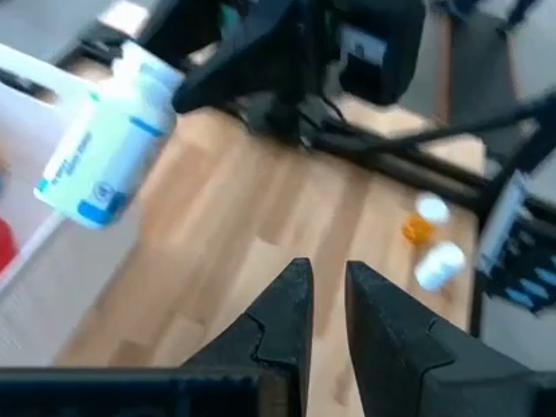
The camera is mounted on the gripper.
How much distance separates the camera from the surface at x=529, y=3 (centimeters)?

257.5 cm

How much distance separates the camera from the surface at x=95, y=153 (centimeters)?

20.1 cm

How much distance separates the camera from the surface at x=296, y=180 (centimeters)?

68.9 cm

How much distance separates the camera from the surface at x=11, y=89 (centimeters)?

48.6 cm

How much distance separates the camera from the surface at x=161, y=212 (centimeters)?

61.4 cm

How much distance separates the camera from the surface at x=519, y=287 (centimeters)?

78.4 cm

